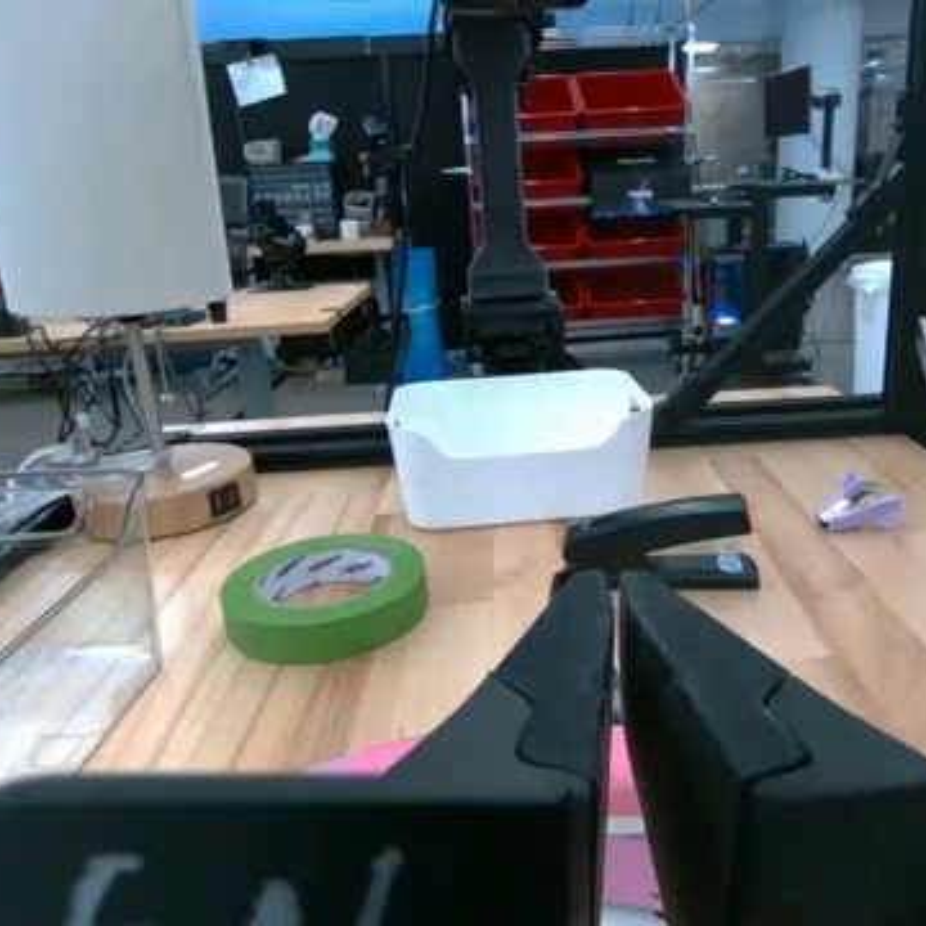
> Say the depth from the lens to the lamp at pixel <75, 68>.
52.1 centimetres.
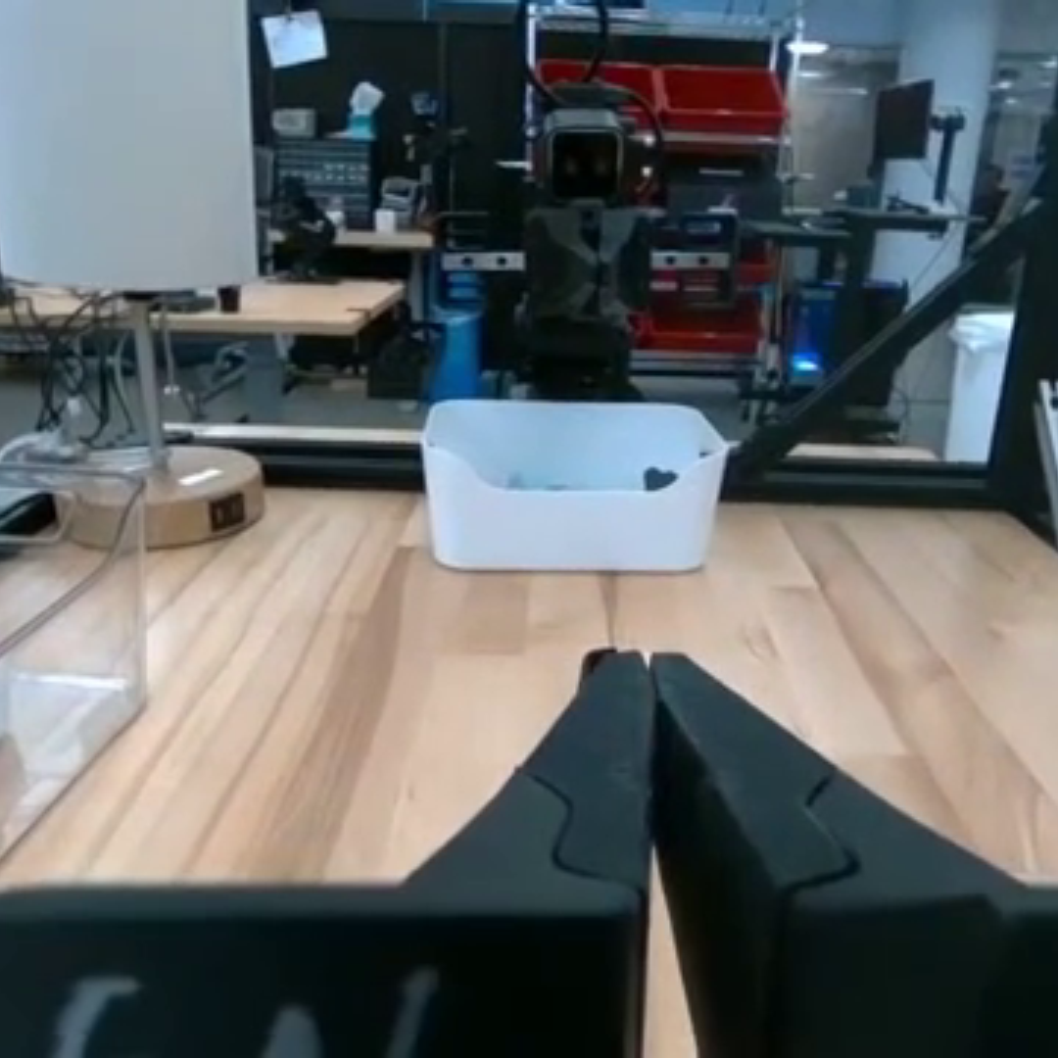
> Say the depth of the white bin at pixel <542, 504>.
59.7 centimetres.
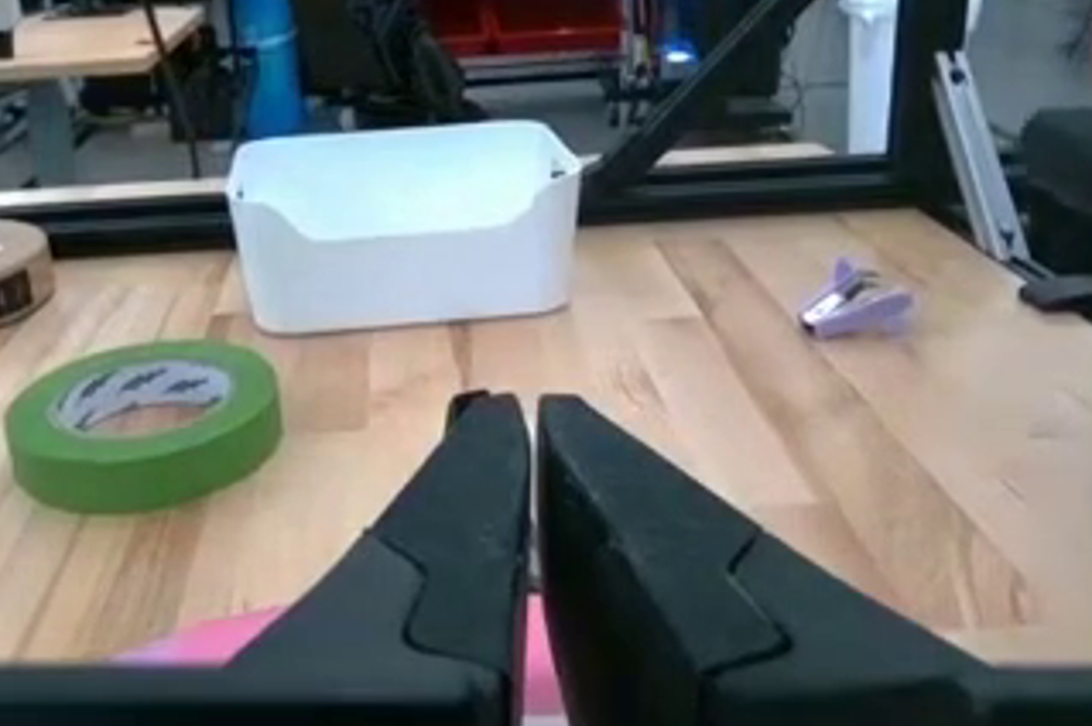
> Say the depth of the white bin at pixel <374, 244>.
59.6 centimetres.
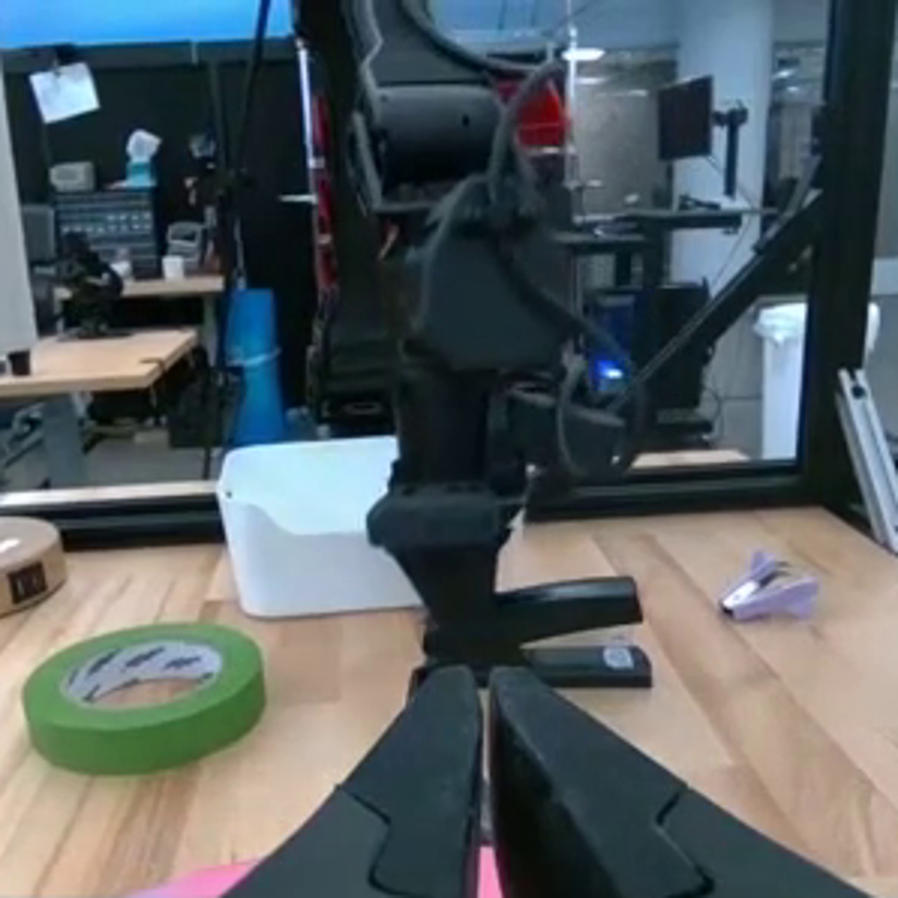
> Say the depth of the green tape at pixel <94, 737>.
45.0 centimetres.
